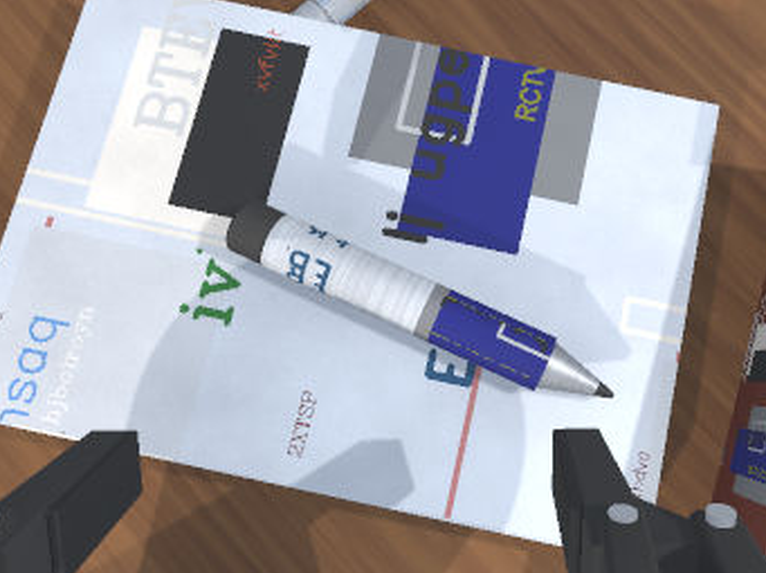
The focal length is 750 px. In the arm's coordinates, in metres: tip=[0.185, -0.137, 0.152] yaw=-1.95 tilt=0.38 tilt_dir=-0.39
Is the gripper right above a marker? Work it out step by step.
Marker: at (407, 302)
Going straight down, the gripper lands at: (381, 439)
Error right in the picture ≈ 0.007 m
Error up in the picture ≈ 0.035 m
Picture right, in the arm's axes = (cos(yaw), sin(yaw)) = (cos(-1.95), sin(-1.95)) = (-0.370, -0.929)
Picture up, in the arm's axes = (-sin(yaw), cos(yaw)) = (0.929, -0.370)
Move = error right × picture right + error up × picture up = 0.007 × (-0.370, -0.929) + 0.035 × (0.929, -0.370) = (0.030, -0.019) m
New position = tip + move = (0.185, -0.137) + (0.030, -0.019) = (0.215, -0.156) m
Length of the move = √(0.030² + (-0.019)²) = 0.036 m
Lined up (within 0.02 m)? 0.036 ≥ 0.02, so no
